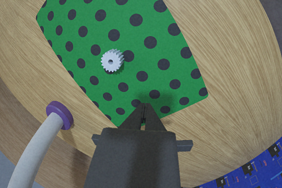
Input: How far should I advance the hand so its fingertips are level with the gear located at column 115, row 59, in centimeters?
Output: 6
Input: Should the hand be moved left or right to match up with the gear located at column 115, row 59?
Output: left
